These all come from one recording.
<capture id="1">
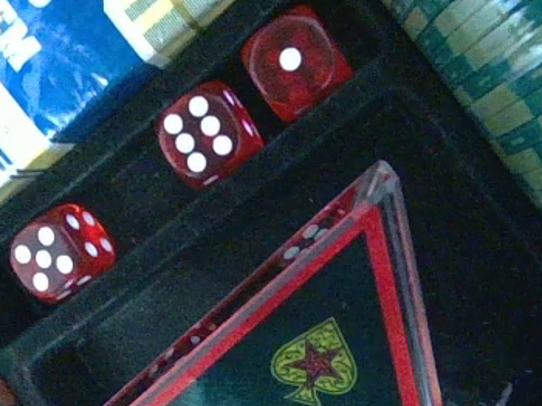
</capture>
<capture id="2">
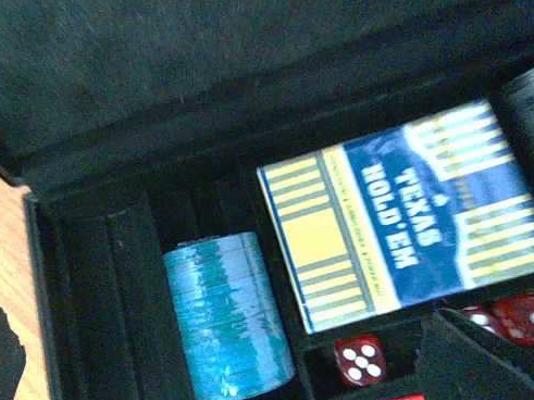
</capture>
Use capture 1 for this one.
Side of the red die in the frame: left.
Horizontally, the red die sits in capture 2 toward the right.
